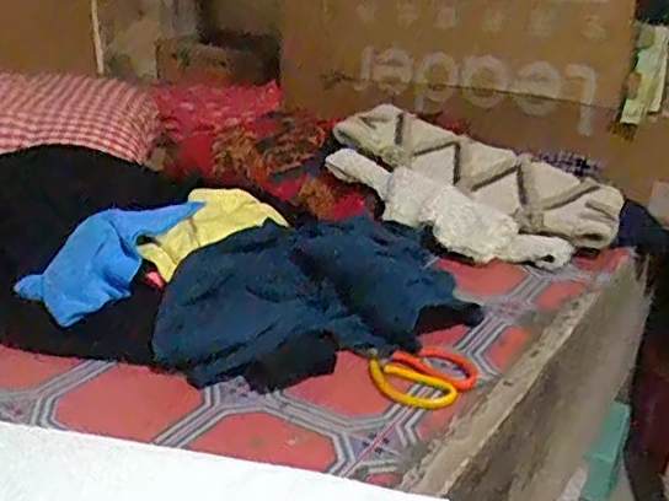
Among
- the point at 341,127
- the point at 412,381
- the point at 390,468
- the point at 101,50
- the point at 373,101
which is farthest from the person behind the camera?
the point at 101,50

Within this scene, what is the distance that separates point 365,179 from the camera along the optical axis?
3.872 feet

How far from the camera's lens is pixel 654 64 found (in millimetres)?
1131

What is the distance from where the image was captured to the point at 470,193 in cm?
112.6

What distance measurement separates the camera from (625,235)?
43.62 inches

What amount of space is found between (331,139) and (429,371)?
1.957ft

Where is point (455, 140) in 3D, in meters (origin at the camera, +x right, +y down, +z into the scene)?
(0.213, -0.194, 1.244)

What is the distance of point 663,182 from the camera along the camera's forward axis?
1364mm

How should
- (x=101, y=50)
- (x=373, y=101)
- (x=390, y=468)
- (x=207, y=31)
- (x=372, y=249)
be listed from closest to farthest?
1. (x=390, y=468)
2. (x=372, y=249)
3. (x=373, y=101)
4. (x=207, y=31)
5. (x=101, y=50)

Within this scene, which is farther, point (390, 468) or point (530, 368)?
point (530, 368)

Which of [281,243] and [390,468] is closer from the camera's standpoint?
[390,468]

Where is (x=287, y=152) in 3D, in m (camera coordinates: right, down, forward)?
(-0.084, -0.174, 1.255)

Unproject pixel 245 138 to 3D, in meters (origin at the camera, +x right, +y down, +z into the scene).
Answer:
(-0.165, -0.209, 1.311)

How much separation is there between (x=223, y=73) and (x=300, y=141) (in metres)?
1.00

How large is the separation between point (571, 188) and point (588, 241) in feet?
0.38

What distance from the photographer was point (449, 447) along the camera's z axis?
668 millimetres

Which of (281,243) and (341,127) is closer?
(281,243)

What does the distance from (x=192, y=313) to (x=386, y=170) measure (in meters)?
0.45

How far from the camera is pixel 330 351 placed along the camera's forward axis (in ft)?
2.61

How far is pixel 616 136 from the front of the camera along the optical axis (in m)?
1.26

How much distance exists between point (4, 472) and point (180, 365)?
0.753 ft

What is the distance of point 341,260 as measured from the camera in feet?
3.01

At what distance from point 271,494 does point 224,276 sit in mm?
389
